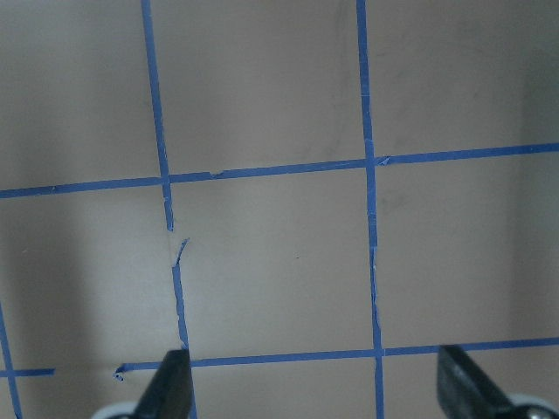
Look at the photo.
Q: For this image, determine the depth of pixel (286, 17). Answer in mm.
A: 459 millimeters or so.
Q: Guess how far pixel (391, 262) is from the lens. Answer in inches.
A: I'd estimate 19.6 inches.
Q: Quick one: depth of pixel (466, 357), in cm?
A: About 13.3 centimeters.
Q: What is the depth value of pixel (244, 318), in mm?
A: About 516 millimeters.
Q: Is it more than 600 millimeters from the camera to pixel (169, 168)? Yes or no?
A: no
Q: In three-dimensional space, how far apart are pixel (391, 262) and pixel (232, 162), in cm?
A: Looks like 23.0 centimeters.
